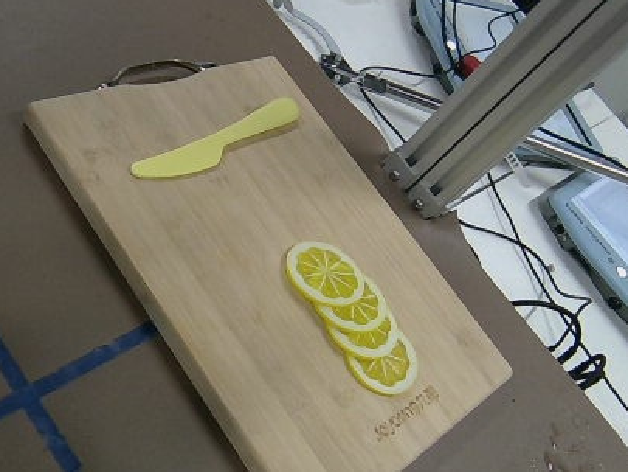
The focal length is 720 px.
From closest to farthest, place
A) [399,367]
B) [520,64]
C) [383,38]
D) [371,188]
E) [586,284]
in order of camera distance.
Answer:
[399,367], [520,64], [371,188], [586,284], [383,38]

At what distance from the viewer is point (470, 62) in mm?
959

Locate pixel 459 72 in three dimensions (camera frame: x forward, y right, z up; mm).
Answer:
(962, 186, 210)

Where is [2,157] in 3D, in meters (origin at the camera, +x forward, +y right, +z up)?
(0.449, -0.200, 0.051)

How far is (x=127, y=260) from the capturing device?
43.7 centimetres

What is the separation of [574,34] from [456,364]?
239mm

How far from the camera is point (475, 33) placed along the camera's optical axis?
1.048 meters

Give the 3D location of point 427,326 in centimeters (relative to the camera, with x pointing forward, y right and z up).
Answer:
(53.8, 8.3, -6.7)

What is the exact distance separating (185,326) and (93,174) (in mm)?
118

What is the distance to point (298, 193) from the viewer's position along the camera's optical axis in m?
0.548

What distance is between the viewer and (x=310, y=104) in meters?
0.616

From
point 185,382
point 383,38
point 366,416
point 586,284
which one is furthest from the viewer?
point 383,38

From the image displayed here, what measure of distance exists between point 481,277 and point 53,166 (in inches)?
14.34

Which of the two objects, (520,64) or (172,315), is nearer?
(172,315)

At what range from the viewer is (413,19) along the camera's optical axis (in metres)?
1.039

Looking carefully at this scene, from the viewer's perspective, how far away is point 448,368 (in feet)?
1.729

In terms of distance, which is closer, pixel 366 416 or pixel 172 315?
pixel 172 315

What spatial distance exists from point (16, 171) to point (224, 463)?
0.226 metres

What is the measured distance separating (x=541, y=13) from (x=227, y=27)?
0.879ft

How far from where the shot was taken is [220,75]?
0.578 metres

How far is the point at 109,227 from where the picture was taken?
44.2 centimetres

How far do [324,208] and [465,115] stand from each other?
13.1 cm

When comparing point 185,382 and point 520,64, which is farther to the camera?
point 520,64
